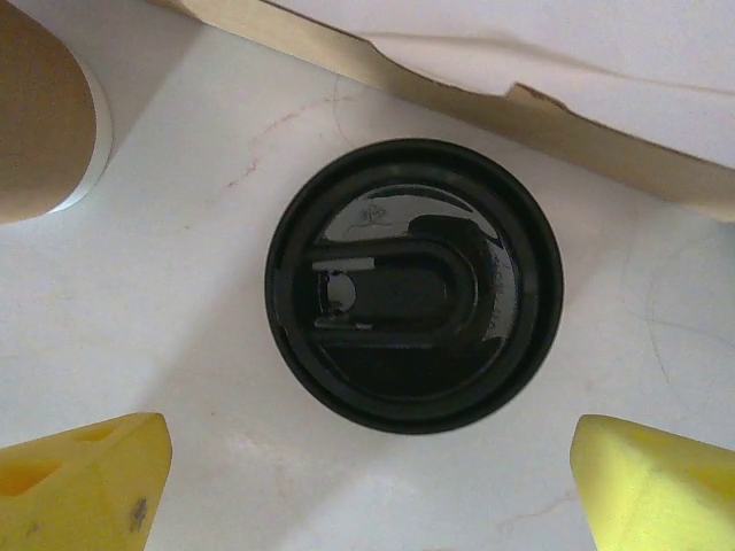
Prompt: am i right that the spot at pixel (304, 434) is further from camera than the round black plastic lid at (414, 285)
1: Yes
2: No
Response: 1

Prompt: How much further from the lens than the spot at pixel (131, 442) is the spot at pixel (70, 310)?
1: 6.3 in
2: 3.3 in
Response: 2

Prompt: Would you say the spot at pixel (38, 270) sits under 3 in away from the camera?
1: No
2: Yes
Response: 1

